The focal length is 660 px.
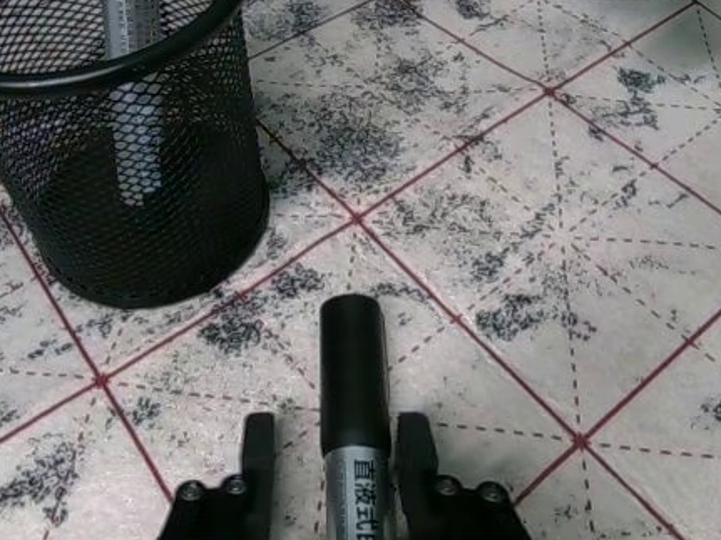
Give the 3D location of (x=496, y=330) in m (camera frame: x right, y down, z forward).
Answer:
(0.042, 0.019, 0.212)

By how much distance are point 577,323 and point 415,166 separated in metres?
0.081

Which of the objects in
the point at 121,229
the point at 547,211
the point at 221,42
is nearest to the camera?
the point at 221,42

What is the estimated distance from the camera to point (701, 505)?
0.185 m

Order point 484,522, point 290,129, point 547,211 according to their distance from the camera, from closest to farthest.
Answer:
point 484,522, point 547,211, point 290,129

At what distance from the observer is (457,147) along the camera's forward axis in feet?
0.834

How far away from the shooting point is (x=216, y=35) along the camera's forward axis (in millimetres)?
154

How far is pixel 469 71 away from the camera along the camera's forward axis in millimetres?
279

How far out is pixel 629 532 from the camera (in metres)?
0.180

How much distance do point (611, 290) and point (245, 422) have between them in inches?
4.92

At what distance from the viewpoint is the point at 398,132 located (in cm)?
25.8

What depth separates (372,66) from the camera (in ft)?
0.922

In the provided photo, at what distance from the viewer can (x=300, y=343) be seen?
0.680 ft

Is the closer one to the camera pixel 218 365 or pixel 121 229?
pixel 121 229

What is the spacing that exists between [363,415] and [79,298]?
104 mm

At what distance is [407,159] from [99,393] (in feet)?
0.448

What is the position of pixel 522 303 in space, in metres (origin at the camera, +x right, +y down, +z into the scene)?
(0.052, 0.010, 0.217)

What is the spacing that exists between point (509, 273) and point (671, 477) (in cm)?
7.4

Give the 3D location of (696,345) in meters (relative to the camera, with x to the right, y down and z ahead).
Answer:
(0.102, 0.023, 0.211)

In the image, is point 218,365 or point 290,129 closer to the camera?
point 218,365

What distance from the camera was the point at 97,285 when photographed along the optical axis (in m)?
0.201

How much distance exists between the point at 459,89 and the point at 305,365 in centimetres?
13.8
